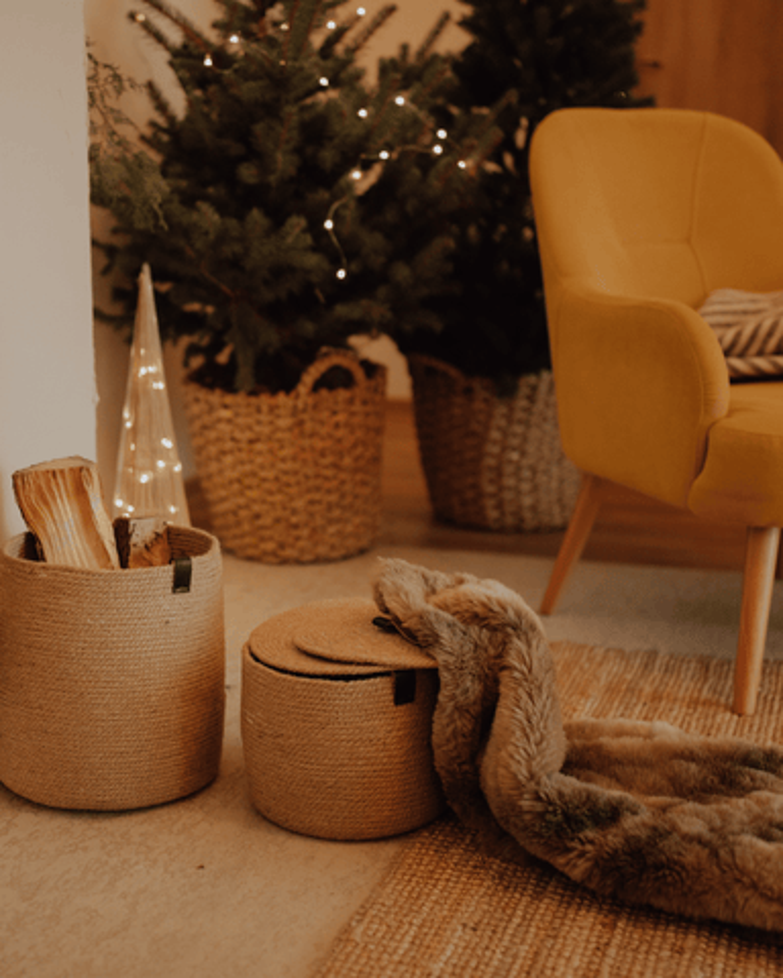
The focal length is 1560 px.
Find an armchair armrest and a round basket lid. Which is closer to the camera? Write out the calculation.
Armchair armrest: pixel (637, 388), depth ≈ 278.8 cm
Round basket lid: pixel (333, 640), depth ≈ 226.3 cm
Comparison: 226.3 < 278.8
Answer: round basket lid
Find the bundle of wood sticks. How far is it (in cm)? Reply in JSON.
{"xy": [84, 520], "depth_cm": 235.4}
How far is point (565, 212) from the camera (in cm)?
302.2
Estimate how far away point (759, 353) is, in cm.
302.0
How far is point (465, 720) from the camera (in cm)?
220.7
